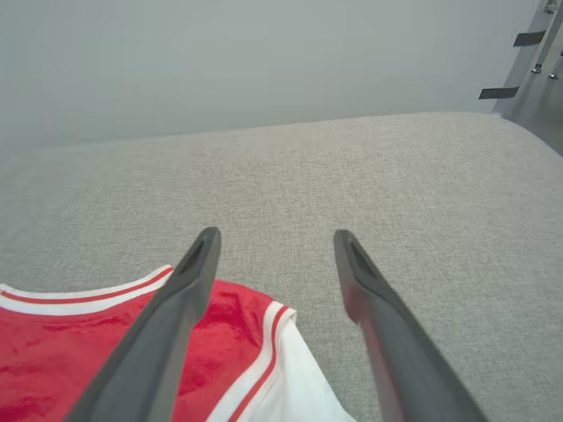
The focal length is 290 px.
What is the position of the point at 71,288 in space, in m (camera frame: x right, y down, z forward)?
(-0.161, 0.060, 0.210)

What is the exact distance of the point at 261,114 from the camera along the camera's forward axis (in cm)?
58.3

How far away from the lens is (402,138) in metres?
0.334

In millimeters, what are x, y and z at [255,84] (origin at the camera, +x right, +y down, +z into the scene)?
(-48, -238, 538)

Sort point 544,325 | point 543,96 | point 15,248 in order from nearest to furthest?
point 544,325 < point 15,248 < point 543,96

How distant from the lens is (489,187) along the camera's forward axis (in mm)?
271

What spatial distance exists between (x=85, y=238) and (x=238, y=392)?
7.56 inches

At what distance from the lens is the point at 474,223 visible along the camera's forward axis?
24.1 centimetres

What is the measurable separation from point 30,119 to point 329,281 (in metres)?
0.744

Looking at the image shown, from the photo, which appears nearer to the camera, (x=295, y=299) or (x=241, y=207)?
(x=295, y=299)

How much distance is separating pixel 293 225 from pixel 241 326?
0.311 ft

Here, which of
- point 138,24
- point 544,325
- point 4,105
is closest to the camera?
point 544,325

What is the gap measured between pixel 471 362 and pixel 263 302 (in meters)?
0.126

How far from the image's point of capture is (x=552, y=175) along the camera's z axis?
285mm

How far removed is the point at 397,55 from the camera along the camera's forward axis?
19.76 inches

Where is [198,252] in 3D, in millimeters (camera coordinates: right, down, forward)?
(-27, 14, 94)

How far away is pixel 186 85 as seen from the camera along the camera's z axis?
0.537 meters

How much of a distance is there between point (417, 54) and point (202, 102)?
40.1 centimetres

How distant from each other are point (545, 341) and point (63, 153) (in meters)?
0.511

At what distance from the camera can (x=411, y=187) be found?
271 millimetres

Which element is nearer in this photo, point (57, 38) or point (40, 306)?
point (40, 306)

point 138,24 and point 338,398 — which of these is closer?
point 338,398

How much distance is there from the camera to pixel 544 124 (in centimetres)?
117.0
